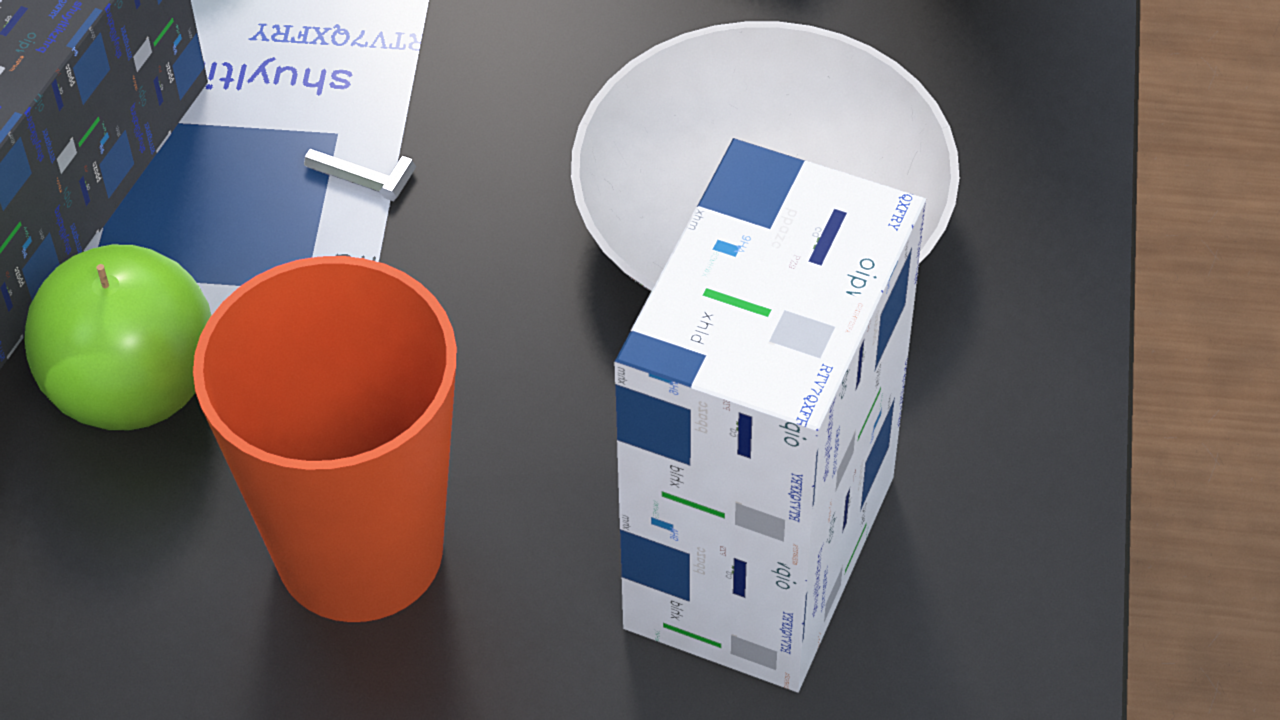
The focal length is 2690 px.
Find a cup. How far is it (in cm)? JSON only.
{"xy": [329, 398], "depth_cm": 89.6}
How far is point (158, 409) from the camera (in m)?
0.920
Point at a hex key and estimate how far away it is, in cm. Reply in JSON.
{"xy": [362, 174], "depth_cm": 100.5}
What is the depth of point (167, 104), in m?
1.015
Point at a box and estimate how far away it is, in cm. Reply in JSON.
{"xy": [763, 409], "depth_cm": 76.2}
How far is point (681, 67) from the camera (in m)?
1.015
